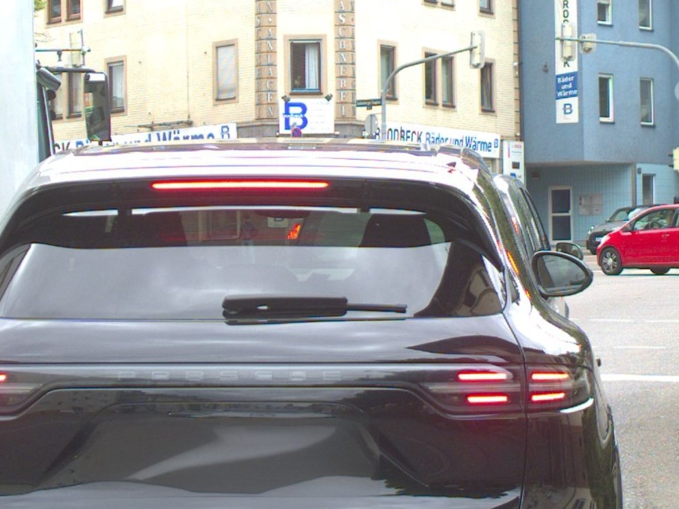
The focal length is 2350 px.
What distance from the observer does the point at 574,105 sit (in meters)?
78.3

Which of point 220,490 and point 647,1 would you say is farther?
point 647,1

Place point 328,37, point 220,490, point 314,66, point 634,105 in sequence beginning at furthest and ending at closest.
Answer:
point 634,105, point 314,66, point 328,37, point 220,490

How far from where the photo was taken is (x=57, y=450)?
5.67m

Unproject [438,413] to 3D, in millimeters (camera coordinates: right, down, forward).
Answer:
(237, 377, 5616)

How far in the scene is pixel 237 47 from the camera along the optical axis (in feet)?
232

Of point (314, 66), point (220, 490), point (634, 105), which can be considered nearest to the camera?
point (220, 490)

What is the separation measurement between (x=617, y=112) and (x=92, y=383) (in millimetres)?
73462

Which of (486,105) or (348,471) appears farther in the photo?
(486,105)

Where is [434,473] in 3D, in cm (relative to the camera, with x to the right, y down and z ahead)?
(22, 51, 555)

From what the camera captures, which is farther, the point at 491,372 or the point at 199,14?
the point at 199,14

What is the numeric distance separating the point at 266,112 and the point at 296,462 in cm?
6421

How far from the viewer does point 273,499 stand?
5537mm

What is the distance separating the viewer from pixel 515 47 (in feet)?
254

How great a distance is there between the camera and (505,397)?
5.64 m

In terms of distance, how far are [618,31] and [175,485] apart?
73.8 metres

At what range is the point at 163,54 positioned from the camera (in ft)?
242

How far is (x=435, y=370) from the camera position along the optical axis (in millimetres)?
5585

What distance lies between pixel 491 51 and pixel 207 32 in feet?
34.5

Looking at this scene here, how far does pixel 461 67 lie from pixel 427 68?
246 cm

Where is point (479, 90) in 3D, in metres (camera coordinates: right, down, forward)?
(4.46, -5.22, 75.09)

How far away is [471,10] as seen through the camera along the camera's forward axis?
74.6 meters

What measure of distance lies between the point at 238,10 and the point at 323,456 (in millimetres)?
65729
